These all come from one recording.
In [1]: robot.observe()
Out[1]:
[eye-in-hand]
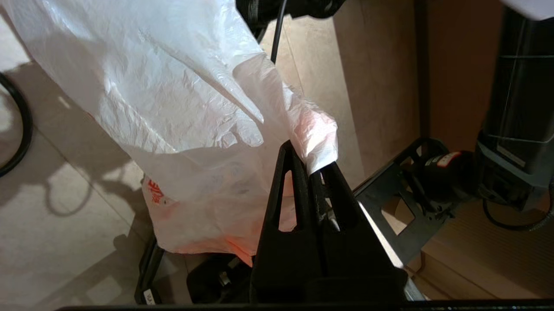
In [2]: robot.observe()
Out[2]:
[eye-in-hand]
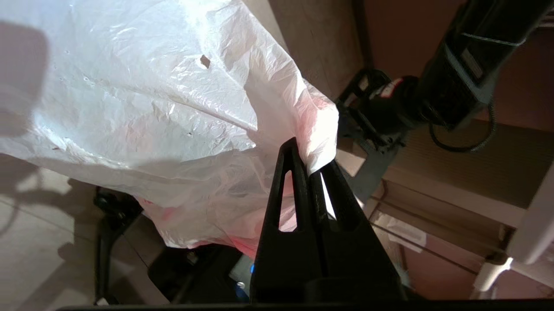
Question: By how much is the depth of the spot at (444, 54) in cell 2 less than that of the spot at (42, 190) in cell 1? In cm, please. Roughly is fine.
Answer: 28 cm

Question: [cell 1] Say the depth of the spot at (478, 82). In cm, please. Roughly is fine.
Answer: approx. 102 cm

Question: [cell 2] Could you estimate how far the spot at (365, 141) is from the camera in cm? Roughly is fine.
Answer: approx. 48 cm

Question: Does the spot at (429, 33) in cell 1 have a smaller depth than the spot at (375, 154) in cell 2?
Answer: no

